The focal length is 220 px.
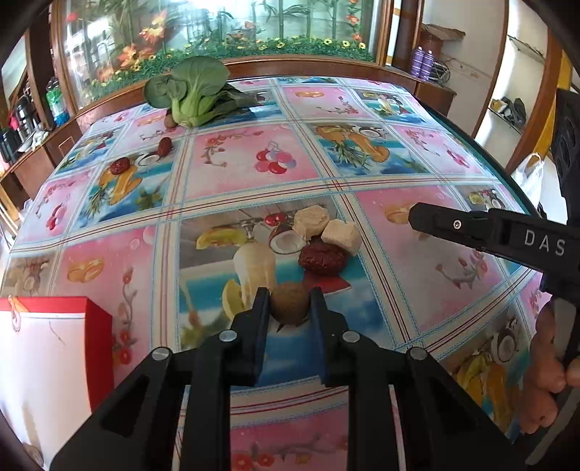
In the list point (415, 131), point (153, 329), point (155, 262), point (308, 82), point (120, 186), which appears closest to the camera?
point (153, 329)

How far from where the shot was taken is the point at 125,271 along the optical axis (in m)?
0.135

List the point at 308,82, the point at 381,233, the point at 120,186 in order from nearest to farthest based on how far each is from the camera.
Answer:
the point at 381,233 < the point at 120,186 < the point at 308,82

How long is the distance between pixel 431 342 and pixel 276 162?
20.2 centimetres

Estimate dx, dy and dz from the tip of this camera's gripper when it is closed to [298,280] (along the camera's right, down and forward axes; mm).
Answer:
(7, -9, 7)

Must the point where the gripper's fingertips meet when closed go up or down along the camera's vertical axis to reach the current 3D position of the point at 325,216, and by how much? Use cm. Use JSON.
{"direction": "up", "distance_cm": 5.0}

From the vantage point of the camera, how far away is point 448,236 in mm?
107

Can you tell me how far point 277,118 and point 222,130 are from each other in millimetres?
79

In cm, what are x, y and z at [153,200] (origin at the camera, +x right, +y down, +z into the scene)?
(-12.4, -3.6, 17.8)

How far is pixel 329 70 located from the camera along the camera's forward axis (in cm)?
93.5

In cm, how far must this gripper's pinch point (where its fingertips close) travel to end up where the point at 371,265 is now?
6.2

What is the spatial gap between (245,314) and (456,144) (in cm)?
43.6

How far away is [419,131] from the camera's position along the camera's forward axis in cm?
29.6

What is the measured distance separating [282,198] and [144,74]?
1.195 m

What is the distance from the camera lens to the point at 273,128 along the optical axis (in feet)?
0.846

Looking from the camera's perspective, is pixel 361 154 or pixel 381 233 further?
pixel 361 154

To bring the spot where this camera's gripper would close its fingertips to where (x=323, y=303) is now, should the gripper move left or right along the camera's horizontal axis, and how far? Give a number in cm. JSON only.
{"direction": "right", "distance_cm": 1.8}

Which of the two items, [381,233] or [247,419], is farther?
[381,233]

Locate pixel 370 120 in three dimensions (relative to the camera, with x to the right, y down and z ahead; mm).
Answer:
(130, -185, 296)

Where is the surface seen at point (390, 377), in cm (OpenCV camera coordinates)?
(3.8, 5.1, 6.4)

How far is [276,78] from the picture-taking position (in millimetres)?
376

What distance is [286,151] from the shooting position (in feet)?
0.731

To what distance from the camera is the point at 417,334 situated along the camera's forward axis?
11.5 centimetres

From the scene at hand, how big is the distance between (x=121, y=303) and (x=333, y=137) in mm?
275

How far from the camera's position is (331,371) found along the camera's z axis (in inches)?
2.58

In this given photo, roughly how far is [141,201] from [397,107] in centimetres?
46.3

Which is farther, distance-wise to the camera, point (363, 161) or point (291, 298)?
point (363, 161)
